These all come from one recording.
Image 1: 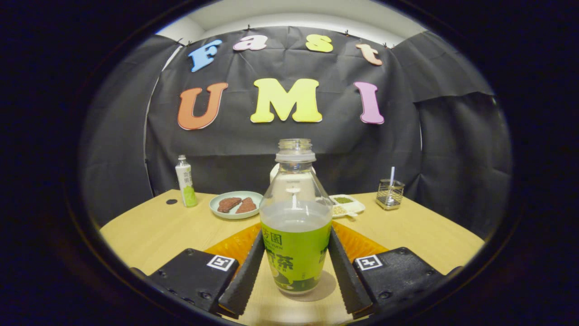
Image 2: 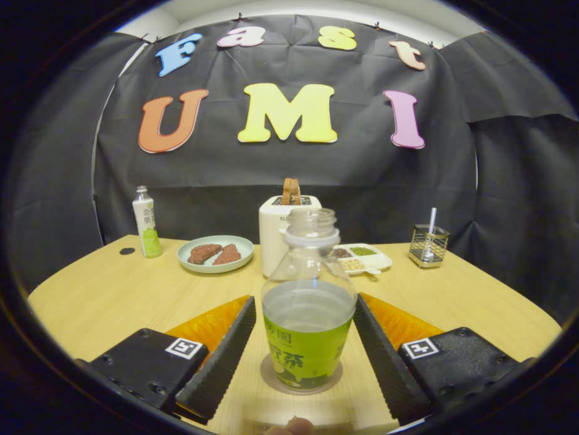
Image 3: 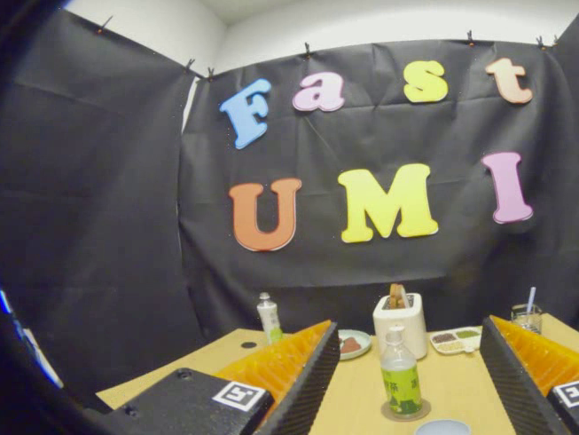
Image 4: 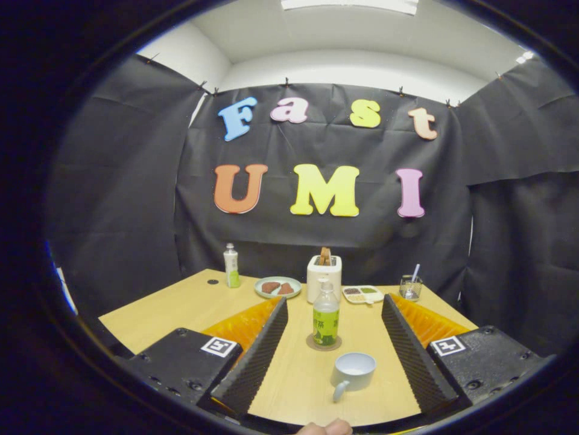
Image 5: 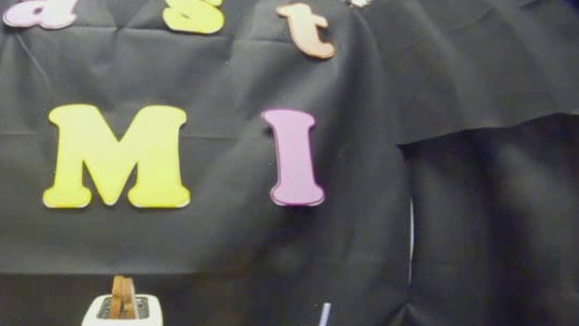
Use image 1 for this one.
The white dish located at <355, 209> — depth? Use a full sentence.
The distance from the camera to the white dish located at <355, 209> is 16.4 inches.
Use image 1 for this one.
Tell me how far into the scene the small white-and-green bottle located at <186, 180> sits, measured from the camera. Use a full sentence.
The small white-and-green bottle located at <186, 180> lies at roughly 15.8 inches from the camera.
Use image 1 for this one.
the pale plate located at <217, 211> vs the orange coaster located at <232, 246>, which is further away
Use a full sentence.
Seen from the camera, of the pale plate located at <217, 211> and the orange coaster located at <232, 246> the further one is the pale plate.
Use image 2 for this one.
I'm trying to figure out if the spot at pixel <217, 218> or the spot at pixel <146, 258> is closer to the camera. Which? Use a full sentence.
Comparing how far the spot at pixel <217, 218> and the spot at pixel <146, 258> are from the camera, the nearer is the spot at pixel <146, 258>.
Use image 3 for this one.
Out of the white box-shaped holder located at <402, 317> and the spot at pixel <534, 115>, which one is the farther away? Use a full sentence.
From the camera's viewpoint, the farther of the white box-shaped holder located at <402, 317> and the spot at pixel <534, 115> is the spot at pixel <534, 115>.
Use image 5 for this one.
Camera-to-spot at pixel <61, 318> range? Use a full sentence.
The depth at the spot at pixel <61, 318> is 20.8 inches.
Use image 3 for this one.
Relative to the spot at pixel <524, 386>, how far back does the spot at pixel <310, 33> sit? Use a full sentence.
With the spot at pixel <524, 386> set to zero depth, the spot at pixel <310, 33> sits at 48.8 inches.
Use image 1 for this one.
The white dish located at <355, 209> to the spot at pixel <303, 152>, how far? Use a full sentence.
Taking depth into account, the white dish located at <355, 209> and the spot at pixel <303, 152> are 15.6 inches apart.
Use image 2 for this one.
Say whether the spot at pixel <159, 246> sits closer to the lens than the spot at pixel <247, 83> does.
yes
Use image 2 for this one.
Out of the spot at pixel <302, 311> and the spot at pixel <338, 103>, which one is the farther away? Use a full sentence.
Of the spot at pixel <302, 311> and the spot at pixel <338, 103>, the one farther from the camera is the spot at pixel <338, 103>.
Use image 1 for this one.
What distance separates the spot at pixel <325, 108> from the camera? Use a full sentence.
The spot at pixel <325, 108> is at a depth of 25.5 inches.
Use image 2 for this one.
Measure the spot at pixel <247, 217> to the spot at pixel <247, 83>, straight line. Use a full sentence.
Going straight from the spot at pixel <247, 217> to the spot at pixel <247, 83> covers 23.0 inches.
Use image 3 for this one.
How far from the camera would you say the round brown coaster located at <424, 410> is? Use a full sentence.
The range from the camera to the round brown coaster located at <424, 410> is 14.5 inches.
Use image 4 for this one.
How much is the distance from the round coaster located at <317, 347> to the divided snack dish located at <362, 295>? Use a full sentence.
The distance from the round coaster located at <317, 347> to the divided snack dish located at <362, 295> is 14.3 inches.
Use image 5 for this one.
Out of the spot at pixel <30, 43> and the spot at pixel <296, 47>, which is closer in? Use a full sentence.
Of the spot at pixel <30, 43> and the spot at pixel <296, 47>, nearest the camera position is the spot at pixel <30, 43>.
